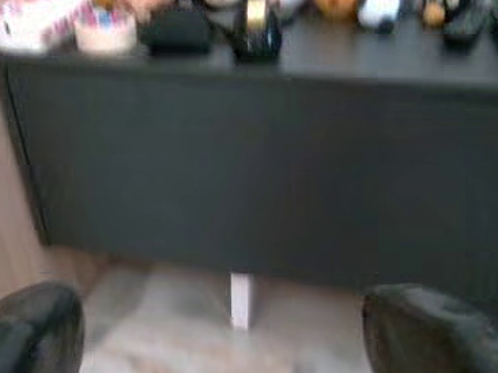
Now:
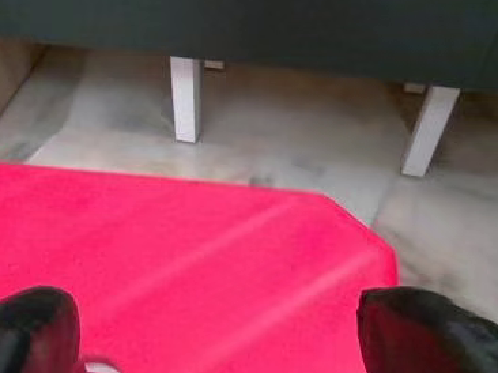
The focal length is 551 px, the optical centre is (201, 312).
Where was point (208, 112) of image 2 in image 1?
[262, 301]
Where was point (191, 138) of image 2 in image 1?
[244, 326]
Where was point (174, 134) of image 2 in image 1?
[231, 321]
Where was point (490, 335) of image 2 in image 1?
on the gripper
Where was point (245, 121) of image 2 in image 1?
[292, 311]
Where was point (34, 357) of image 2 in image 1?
on the gripper
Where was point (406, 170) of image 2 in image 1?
hidden
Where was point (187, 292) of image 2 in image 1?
out of view
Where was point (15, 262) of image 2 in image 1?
out of view
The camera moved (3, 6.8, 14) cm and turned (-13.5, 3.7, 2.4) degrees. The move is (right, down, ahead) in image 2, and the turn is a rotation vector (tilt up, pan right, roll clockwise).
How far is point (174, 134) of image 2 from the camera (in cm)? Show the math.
Same point in image 1: (231, 321)
Lens distortion: small
With the camera's turn undone = (231, 321) rotated by (13.5, -3.7, -2.4) degrees = (193, 189)
Parallax in y = 189 - 134 = 55 px
Pixels from centre = 189 - 312 = -123 px
Depth = (focal length · move down - pixels from centre · move ahead) / parallax = (551 · 6.8 - (-123) · 14) / 55 = (3746.8 - (-1722)) / 55 = 5468.8 / 55 = 99.4 cm
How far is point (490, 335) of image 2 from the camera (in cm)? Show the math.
Same point in image 1: it moves with the camera, so can't triangulate
Depth ≈ 7.0 cm
